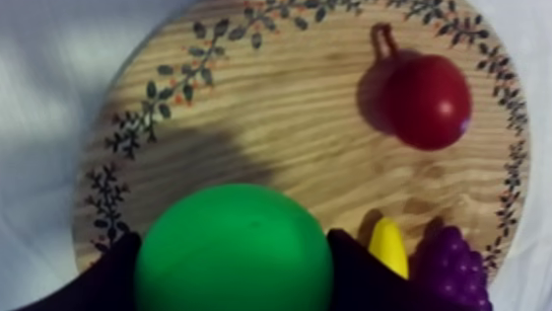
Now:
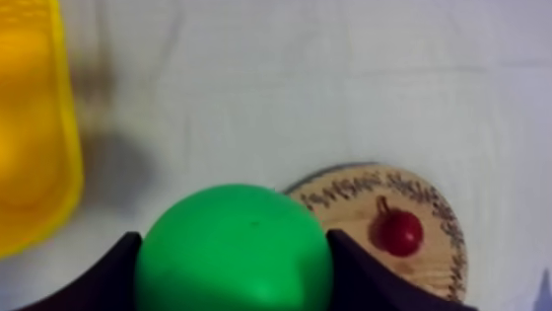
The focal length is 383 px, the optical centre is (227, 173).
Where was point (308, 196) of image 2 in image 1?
[211, 27]
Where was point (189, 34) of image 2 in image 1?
out of view
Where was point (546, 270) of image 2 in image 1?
out of view
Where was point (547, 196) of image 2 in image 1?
out of view
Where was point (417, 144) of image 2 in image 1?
out of view
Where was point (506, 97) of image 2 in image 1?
out of view
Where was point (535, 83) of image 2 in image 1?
out of view
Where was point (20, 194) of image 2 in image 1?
out of view
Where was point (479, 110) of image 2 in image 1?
out of view
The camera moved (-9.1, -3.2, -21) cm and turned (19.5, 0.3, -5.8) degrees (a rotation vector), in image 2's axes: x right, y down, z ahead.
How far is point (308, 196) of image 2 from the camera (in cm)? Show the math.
Match in image 1: (211, 27)
Lens distortion: too large to triangulate
Depth ≈ 39.7 cm
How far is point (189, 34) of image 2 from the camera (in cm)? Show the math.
Match in image 1: out of view, so can't triangulate
Depth ≈ 38.5 cm
